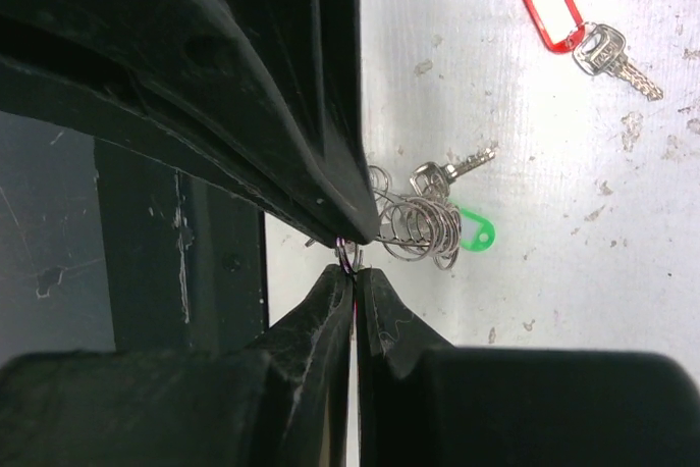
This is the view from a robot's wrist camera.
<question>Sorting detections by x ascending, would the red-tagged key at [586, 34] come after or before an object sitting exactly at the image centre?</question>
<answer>after</answer>
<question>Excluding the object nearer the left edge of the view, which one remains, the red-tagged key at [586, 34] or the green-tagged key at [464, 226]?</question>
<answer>the red-tagged key</answer>
